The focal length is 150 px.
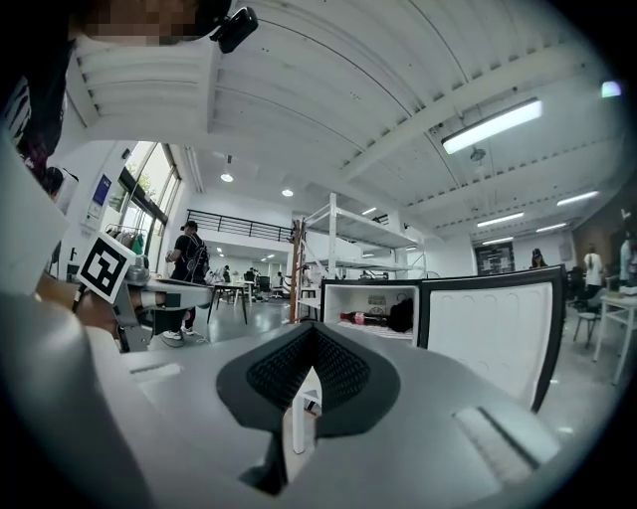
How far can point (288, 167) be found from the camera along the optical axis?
182.7 cm

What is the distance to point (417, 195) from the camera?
2.63 m

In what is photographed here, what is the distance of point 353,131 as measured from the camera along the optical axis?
147.7 centimetres

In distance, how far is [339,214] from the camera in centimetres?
131.4

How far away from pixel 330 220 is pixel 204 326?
2.65m

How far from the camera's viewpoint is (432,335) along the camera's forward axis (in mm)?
344

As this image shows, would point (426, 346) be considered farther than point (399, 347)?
Yes

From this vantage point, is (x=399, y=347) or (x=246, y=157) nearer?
(x=399, y=347)

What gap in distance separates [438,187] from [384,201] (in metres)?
1.08

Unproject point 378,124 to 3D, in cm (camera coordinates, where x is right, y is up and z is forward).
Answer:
(69.7, 141.3, 132.7)

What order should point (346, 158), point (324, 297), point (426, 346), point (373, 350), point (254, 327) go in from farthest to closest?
point (254, 327)
point (346, 158)
point (324, 297)
point (426, 346)
point (373, 350)

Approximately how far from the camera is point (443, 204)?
2628 millimetres

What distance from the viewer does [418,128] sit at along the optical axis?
3.678ft

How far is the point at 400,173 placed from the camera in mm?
2088

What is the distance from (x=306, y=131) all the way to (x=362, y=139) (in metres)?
0.70

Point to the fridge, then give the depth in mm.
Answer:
(365, 312), 724 mm

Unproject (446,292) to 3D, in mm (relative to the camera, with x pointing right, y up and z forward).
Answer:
(369, -122, 341)

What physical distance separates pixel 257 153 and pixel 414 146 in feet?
6.60
